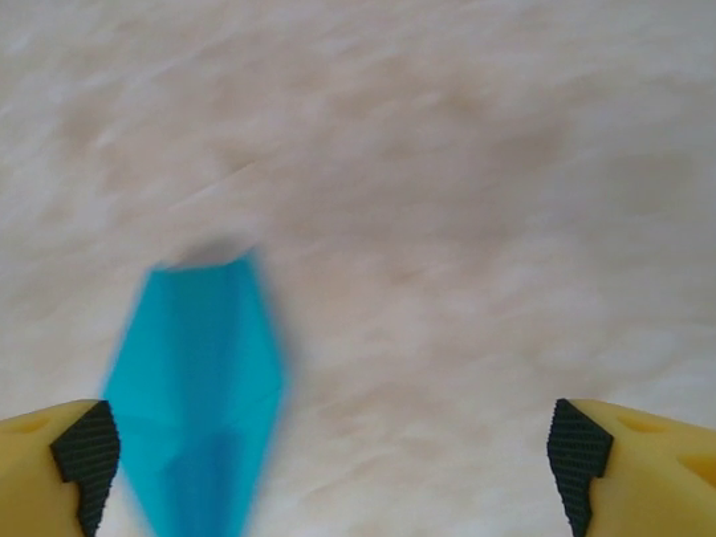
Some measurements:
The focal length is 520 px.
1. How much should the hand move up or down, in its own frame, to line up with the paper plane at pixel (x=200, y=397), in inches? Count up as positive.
-5.7
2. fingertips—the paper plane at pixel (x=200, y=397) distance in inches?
8.9
